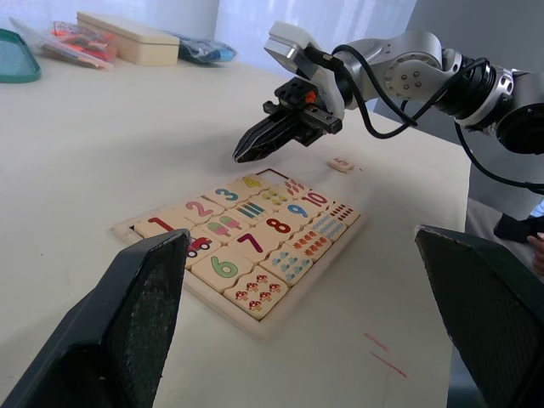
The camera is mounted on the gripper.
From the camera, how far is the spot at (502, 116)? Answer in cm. Its depth is about 34.8 centimeters.
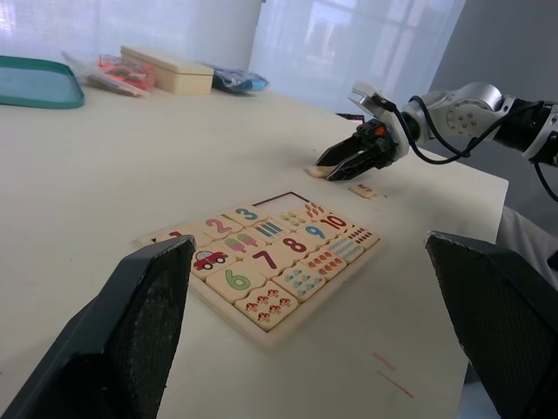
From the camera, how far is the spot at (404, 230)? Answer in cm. Its depth is about 38.0 centimeters.
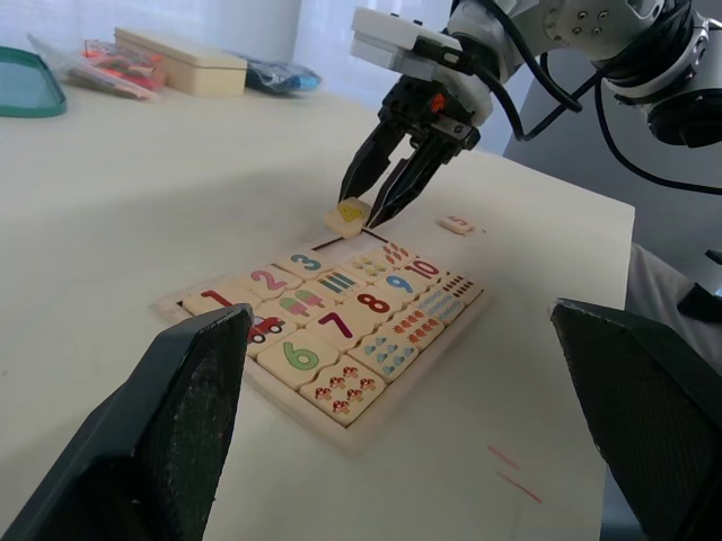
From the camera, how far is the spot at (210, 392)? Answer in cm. Its depth is about 7.6 centimeters.
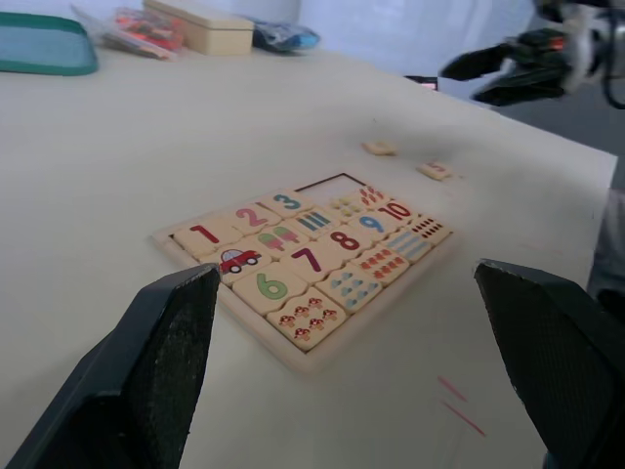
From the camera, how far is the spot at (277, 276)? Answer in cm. Its depth is about 21.8 centimeters.
